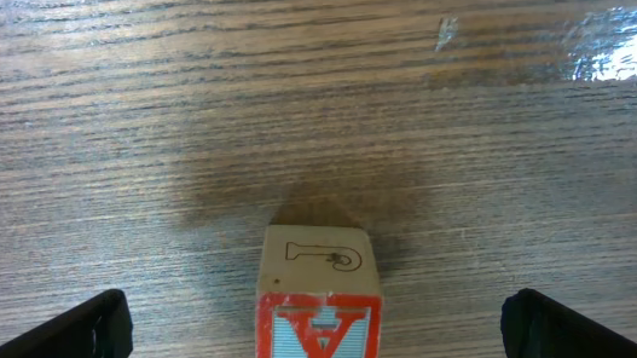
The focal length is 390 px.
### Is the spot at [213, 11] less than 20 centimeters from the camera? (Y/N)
Y

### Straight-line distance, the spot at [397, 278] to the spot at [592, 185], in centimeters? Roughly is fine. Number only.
6

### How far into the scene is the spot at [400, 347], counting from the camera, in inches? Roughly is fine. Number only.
5

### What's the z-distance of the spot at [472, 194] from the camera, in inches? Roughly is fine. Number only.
4

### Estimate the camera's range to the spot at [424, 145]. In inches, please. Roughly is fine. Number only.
4

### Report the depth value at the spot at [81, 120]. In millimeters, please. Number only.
103

